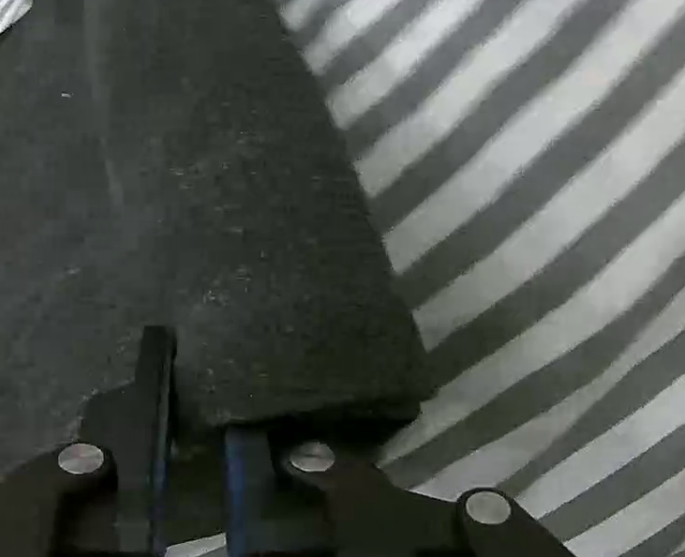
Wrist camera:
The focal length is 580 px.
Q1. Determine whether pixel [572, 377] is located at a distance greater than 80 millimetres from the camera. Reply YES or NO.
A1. YES

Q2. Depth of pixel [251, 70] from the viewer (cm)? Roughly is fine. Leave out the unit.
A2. 12

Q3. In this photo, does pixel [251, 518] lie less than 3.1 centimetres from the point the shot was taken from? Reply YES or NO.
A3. NO

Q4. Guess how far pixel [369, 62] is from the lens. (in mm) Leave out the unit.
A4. 126

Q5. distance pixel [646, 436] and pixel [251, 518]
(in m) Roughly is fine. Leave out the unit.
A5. 0.07

